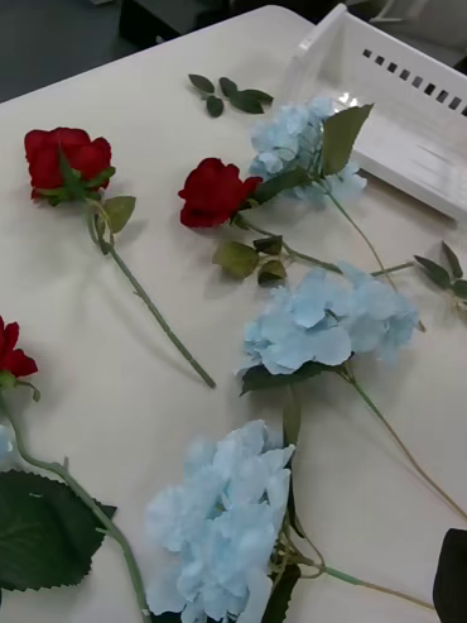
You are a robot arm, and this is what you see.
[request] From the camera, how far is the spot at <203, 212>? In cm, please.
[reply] roughly 53.3 cm
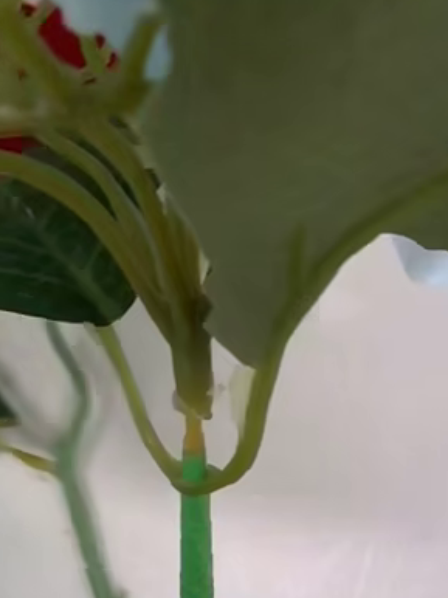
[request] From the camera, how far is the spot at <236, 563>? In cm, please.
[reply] roughly 20.9 cm
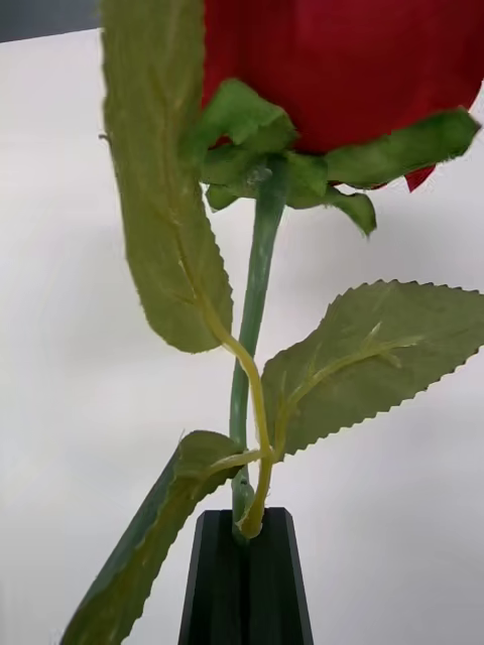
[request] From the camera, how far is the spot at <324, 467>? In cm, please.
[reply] roughly 21.6 cm
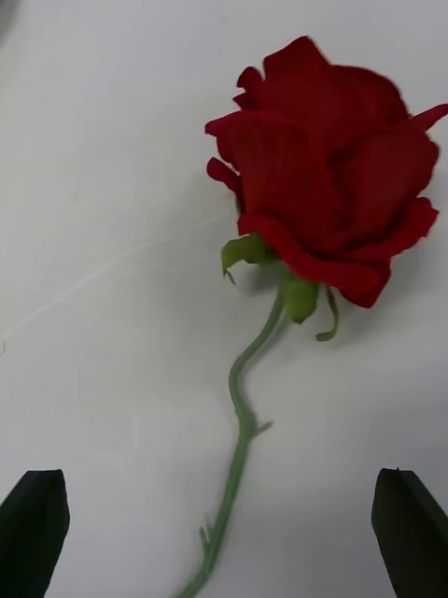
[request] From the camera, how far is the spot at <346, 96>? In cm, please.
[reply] roughly 10.8 cm
